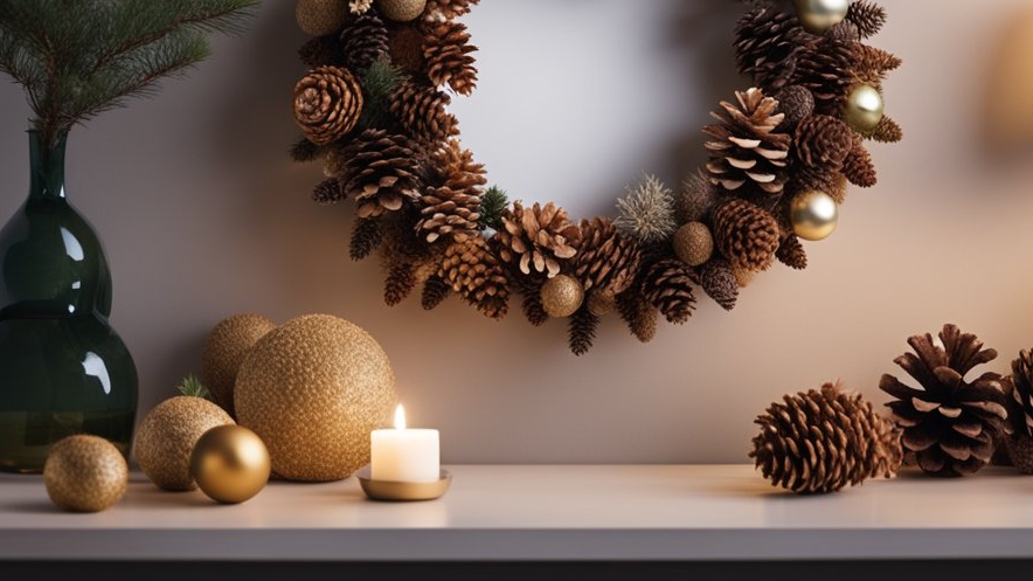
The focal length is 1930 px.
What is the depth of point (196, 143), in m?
1.364
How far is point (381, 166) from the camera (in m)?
1.312
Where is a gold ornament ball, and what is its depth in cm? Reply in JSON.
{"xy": [316, 396], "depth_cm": 121.5}
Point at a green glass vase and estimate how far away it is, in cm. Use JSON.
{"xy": [41, 337], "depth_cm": 124.5}
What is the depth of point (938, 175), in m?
1.385
